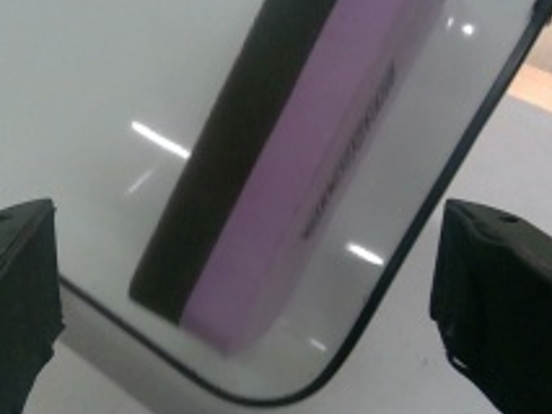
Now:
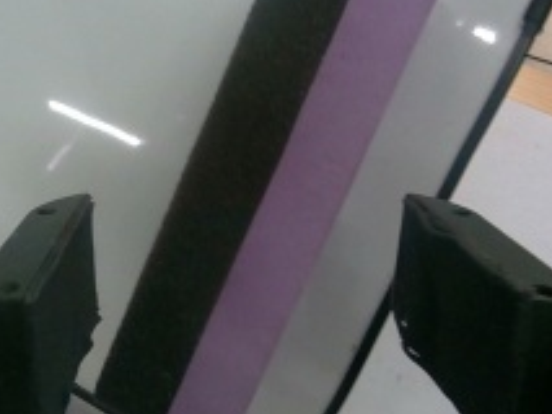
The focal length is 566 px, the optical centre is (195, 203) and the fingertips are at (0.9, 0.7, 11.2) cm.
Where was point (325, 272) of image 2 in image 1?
[328, 253]
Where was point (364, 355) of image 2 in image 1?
[365, 322]
